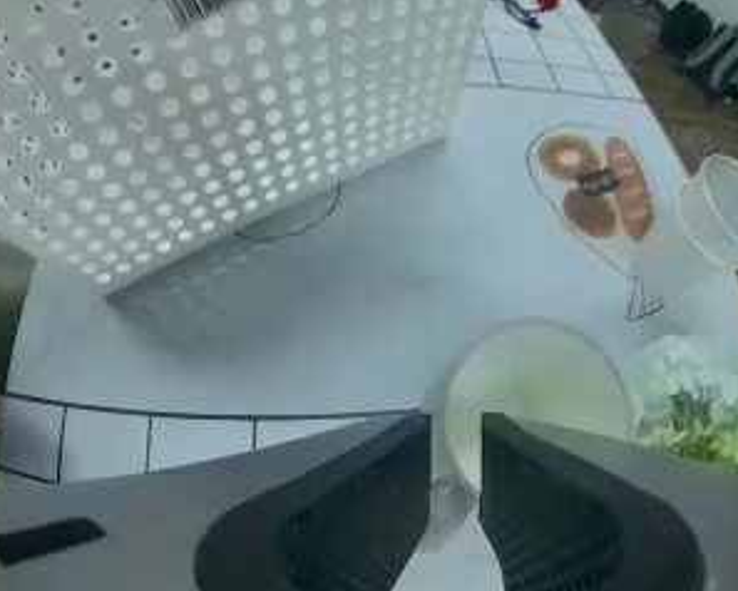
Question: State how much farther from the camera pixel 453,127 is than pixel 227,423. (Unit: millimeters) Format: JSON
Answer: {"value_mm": 79}

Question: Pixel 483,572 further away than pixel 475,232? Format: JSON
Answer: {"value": false}

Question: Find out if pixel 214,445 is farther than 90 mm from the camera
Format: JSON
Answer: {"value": true}

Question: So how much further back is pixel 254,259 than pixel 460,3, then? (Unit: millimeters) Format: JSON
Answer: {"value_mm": 88}

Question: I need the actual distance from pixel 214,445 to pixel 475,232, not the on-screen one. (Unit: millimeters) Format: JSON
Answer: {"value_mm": 223}

